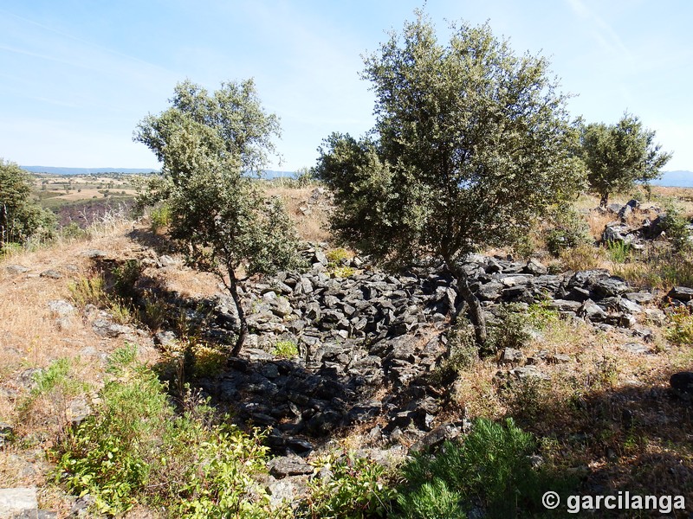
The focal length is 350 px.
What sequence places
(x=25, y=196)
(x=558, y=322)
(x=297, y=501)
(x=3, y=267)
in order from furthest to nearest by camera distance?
(x=25, y=196) > (x=3, y=267) > (x=558, y=322) > (x=297, y=501)

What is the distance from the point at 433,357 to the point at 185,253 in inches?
359

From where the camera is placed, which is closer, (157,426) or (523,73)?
(157,426)

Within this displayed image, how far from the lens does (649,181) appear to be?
29.7m

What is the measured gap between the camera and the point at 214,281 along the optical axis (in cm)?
1833

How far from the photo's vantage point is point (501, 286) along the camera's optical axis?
14141mm

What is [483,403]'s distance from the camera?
784 cm

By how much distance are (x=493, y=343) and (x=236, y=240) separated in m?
8.74

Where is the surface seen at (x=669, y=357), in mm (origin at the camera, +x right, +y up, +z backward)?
(7545, -2299, -8133)

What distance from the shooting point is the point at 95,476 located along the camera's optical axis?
5.54 m

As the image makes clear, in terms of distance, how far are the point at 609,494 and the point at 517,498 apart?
1.55m

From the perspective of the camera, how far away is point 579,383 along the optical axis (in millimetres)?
7543

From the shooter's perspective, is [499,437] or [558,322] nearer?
[499,437]

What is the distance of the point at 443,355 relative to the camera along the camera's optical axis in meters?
10.9

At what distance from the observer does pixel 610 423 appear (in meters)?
6.16

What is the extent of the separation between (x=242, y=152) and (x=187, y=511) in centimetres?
1954

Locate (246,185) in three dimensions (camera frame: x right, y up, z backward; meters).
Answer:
(-3.37, 2.49, -11.70)

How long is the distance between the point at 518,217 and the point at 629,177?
23291 millimetres

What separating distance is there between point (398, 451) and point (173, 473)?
419cm

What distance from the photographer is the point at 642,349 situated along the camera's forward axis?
8.74 meters

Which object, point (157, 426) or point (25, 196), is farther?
point (25, 196)

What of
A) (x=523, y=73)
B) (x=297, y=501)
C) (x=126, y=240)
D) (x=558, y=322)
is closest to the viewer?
(x=297, y=501)

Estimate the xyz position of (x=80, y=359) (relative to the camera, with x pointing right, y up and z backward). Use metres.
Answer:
(-7.97, -3.00, -10.44)
